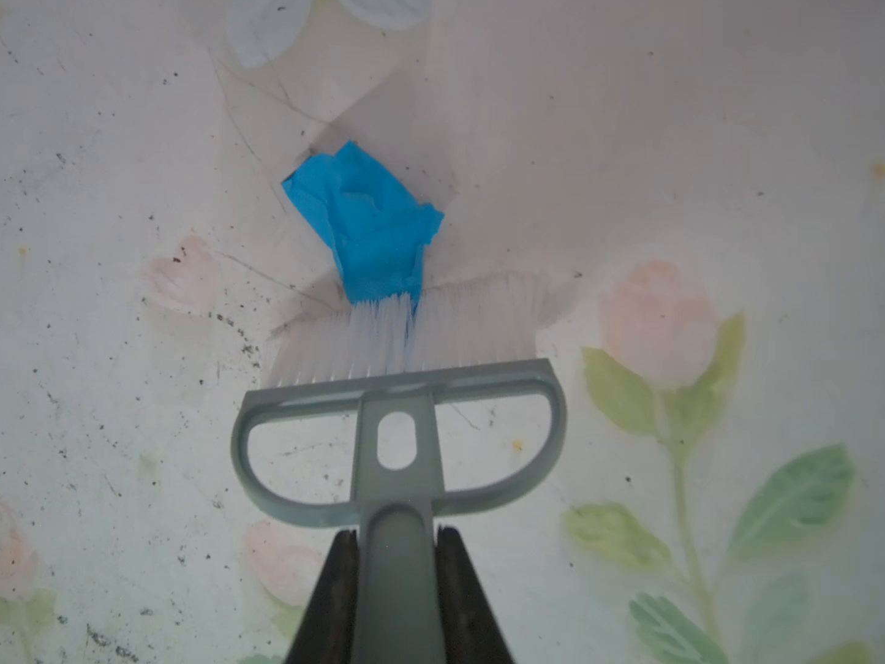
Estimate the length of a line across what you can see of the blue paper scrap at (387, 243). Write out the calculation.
Real size ≈ 6.3 cm
Edges: (335, 155), (419, 296)
Size in pixels = √((419 - 335)² + (296 - 155)²) = 164 px
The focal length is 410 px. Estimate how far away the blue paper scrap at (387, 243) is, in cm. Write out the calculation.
Depth = focal length · real size / size in pixels = 410 · 6.3 / 164 = 15.8 cm
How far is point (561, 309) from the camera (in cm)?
16.0
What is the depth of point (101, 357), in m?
0.197
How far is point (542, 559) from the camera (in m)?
0.170
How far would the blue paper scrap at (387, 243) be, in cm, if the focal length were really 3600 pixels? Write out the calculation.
Depth = focal length · real size / size in pixels = 3600 · 6.3 / 164 = 138.3 cm
